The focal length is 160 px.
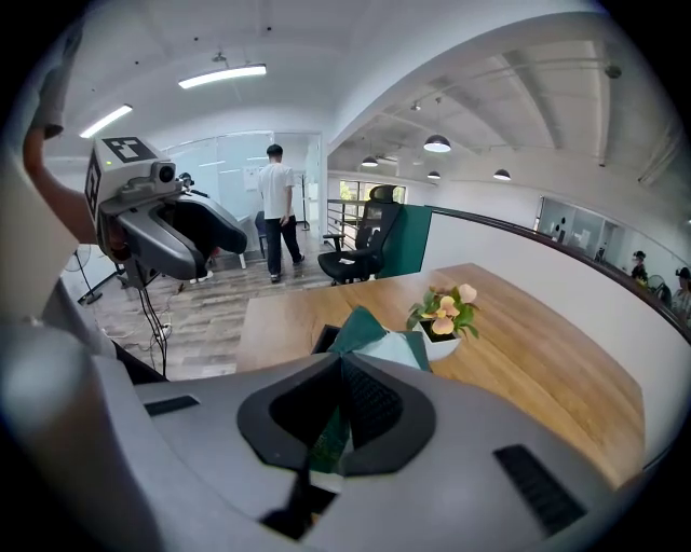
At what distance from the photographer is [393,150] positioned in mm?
4927

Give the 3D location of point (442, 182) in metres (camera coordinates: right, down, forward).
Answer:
(3.930, -3.729, 5.653)

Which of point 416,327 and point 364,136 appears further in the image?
point 364,136

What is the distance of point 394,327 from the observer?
0.359 metres

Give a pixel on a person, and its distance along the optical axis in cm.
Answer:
[280,210], 188.7 cm

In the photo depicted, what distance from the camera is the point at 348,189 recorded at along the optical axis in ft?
17.443

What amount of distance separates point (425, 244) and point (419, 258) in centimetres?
12.4

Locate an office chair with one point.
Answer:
(366, 248)

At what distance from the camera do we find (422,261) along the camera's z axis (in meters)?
1.126

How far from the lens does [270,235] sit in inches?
76.84

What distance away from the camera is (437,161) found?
5305mm

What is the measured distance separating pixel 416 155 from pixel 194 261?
709.4cm

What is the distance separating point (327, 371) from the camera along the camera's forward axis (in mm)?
84

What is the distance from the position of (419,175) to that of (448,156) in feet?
4.947

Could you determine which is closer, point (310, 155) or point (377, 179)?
point (310, 155)

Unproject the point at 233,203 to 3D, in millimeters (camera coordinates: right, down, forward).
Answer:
(-2211, -1373, 2683)

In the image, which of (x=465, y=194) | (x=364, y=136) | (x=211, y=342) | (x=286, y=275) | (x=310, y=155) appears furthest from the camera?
(x=465, y=194)

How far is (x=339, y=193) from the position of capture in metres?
5.292

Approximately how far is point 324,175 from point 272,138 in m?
1.278
